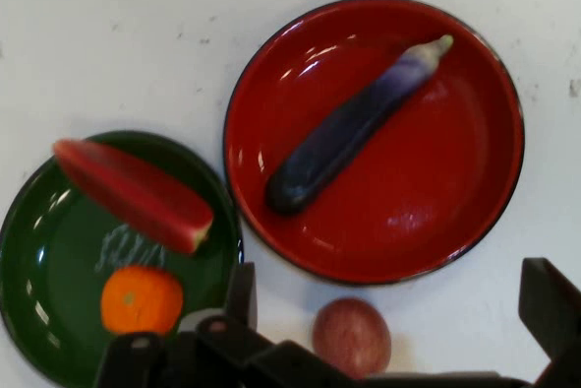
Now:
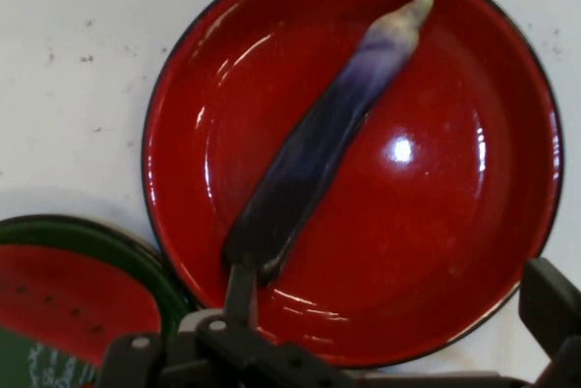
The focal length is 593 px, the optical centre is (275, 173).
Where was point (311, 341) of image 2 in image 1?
[317, 261]
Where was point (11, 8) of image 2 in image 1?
out of view
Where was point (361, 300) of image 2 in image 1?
[359, 243]
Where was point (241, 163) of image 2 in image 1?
[294, 131]
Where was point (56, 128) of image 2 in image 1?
[170, 83]
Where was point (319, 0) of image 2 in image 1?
[375, 31]
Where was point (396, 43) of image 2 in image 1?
[422, 63]
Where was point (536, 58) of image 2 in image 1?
[515, 92]
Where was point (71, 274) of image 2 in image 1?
[158, 175]
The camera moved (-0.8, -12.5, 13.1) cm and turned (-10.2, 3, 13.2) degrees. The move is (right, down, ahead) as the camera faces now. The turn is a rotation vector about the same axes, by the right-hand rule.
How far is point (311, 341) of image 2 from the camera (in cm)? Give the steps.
Same point in image 1: (317, 261)
Lens distortion: small
With the camera's turn undone = (317, 261) rotated by (10.2, -3, -13.2) degrees = (293, 147)
Disparity in y = 147 − 341 = -194 px
Pixels from centre = 147 − 173 = -26 px
Depth = (focal length × move down − pixels from centre × move ahead) ÷ disparity = (593 × (-12.5) − (-26) × 13.1) ÷ (-194) = (-7412.5 − (-340.6)) ÷ (-194) = -7071.9 ÷ (-194) = 36.5 cm
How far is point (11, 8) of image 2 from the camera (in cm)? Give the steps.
Same point in image 1: out of view, so can't triangulate
Depth by eye ≈ 41.7 cm
